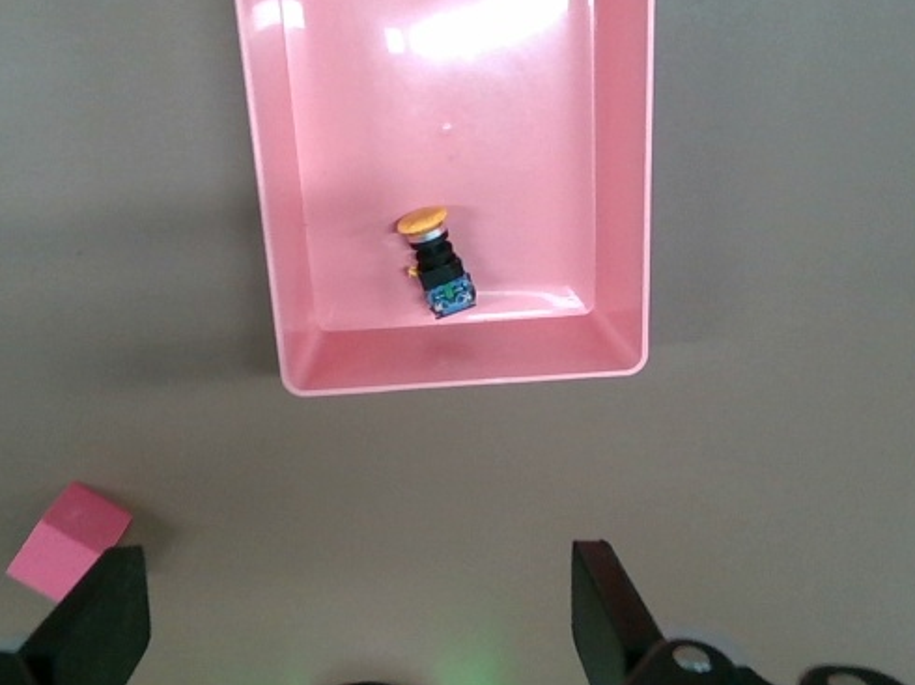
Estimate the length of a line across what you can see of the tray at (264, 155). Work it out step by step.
Actual size ≈ 24.2 cm
Edges: (251, 128), (649, 102)
Size in pixels = √((649 - 251)² + (128 - 102)²) = 399 px
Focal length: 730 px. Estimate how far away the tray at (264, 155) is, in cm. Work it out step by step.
Distance = focal length × actual size / size in pixels = 730 × 24.2 / 399 = 44.3 cm
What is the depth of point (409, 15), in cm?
50.7
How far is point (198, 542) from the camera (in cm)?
62.9
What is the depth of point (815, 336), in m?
0.573
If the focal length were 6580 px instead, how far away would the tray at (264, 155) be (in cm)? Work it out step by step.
Distance = focal length × actual size / size in pixels = 6580 × 24.2 / 399 = 399.1 cm
